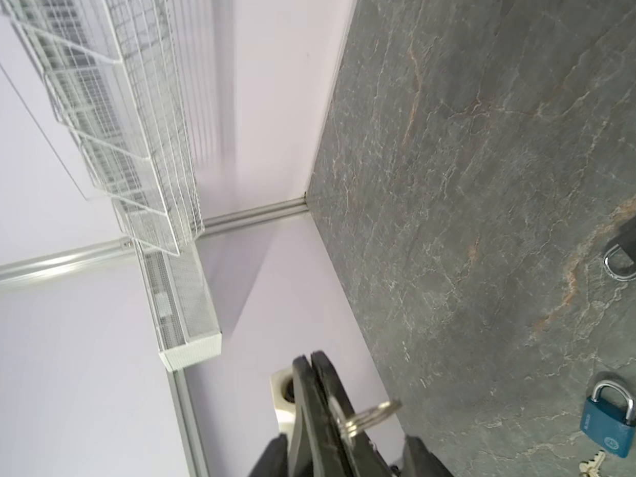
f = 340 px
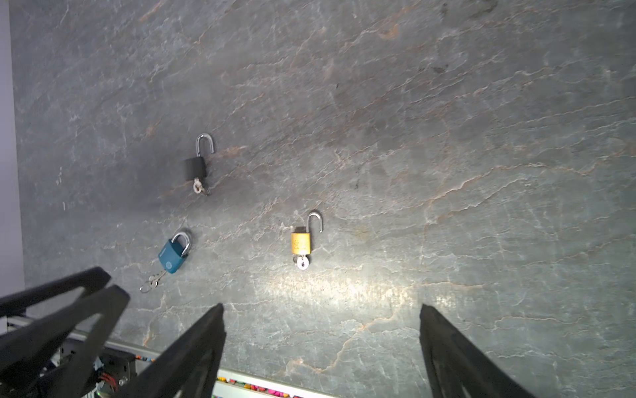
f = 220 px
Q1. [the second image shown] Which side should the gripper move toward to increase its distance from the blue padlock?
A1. right

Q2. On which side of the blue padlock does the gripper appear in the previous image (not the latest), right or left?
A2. left

